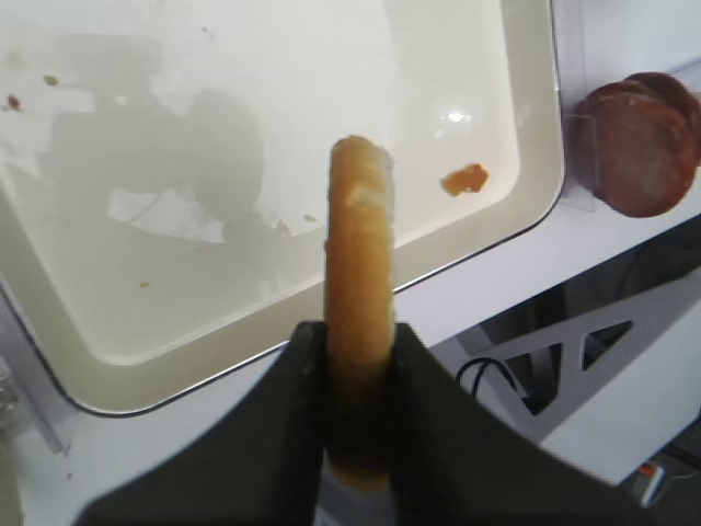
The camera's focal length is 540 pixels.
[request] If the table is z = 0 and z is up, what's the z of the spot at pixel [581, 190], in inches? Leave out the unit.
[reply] 1.0
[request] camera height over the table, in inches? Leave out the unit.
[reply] 9.1
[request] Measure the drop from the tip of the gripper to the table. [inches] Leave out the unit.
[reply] 5.4
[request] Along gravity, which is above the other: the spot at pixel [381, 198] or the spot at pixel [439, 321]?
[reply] spot at pixel [381, 198]
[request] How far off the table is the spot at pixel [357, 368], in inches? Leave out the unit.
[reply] 6.0
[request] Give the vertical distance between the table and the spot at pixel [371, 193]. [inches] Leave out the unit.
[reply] 5.6
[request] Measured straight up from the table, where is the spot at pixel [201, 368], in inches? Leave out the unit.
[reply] 0.6
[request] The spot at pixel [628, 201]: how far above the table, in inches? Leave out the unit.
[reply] 2.0
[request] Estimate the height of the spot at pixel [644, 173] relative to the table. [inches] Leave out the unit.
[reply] 2.3
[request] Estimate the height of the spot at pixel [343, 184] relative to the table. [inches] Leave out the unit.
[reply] 5.4
